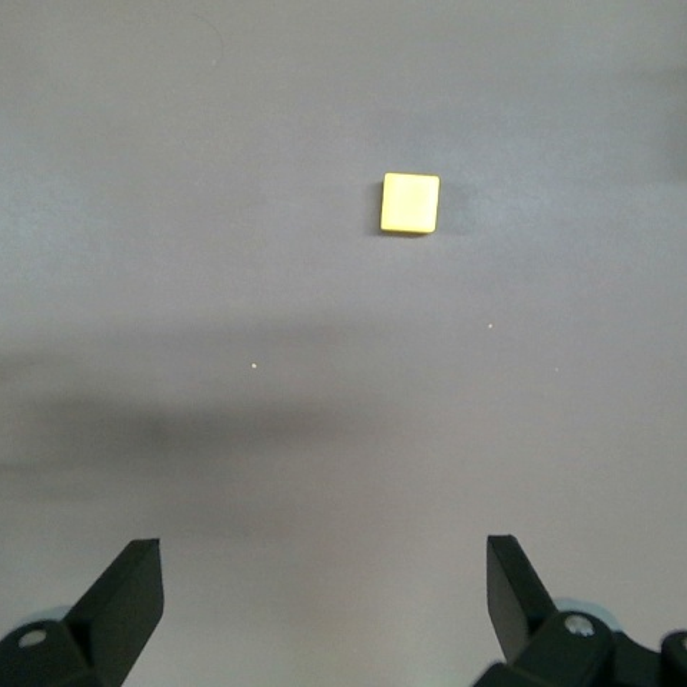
Is the small bright yellow cube-like block left or right of the robot hand?
That's right.
Along the approach direction, how far is the small bright yellow cube-like block past the fingertips?
About 35.3 centimetres, forward only.
To point directly at the small bright yellow cube-like block, which way does the arm need to shift in the wrist camera view, upward or downward?
Shift up, then it points at the small bright yellow cube-like block.
